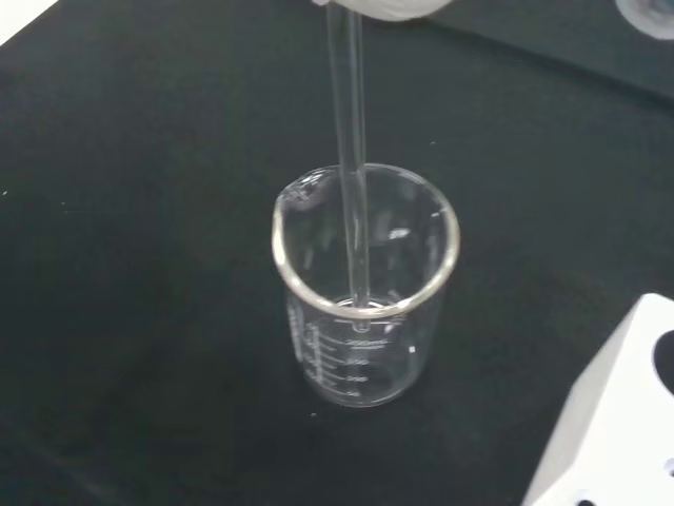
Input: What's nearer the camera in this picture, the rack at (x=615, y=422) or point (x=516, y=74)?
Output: the rack at (x=615, y=422)
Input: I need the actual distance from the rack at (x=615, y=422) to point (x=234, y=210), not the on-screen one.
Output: roughly 23.0 cm
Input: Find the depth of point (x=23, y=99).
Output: roughly 41.6 cm
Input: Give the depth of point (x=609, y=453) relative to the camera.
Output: roughly 20.2 cm
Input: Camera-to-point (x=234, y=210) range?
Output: roughly 36.5 cm
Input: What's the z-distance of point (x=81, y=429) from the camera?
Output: roughly 29.6 cm
